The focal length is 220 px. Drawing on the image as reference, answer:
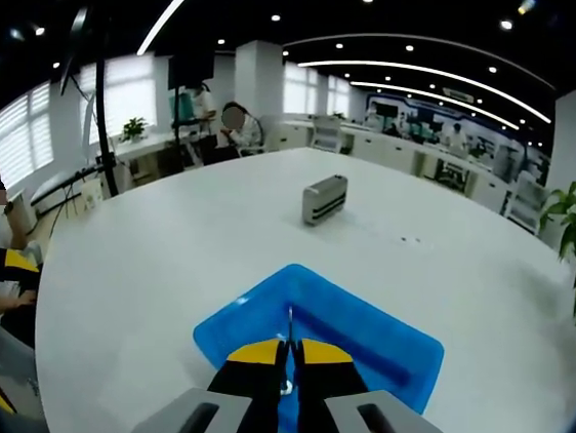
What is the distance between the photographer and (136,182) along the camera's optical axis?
108.45 inches

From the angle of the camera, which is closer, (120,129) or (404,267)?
(404,267)

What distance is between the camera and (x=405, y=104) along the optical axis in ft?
15.06

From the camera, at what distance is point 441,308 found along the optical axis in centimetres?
21.1

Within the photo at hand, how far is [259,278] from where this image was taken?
26.1cm

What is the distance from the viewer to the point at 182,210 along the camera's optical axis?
422 millimetres

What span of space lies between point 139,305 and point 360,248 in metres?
0.33

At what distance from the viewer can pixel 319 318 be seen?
0.20 m

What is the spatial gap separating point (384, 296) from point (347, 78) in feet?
22.22

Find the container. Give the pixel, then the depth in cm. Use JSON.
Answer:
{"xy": [389, 347], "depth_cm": 15.0}

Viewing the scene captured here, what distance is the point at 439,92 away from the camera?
381.3 centimetres

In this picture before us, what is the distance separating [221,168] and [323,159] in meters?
0.41

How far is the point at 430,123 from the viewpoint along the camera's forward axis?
4.04 metres

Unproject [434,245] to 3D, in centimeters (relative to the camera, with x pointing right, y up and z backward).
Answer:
(27.6, -4.9, -34.0)

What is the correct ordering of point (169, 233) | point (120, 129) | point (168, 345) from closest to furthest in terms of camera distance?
point (168, 345) → point (169, 233) → point (120, 129)

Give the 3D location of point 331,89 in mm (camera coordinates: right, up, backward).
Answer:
(1209, 3602, -5292)

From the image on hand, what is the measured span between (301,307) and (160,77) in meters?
4.76

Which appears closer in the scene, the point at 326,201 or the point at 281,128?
the point at 326,201
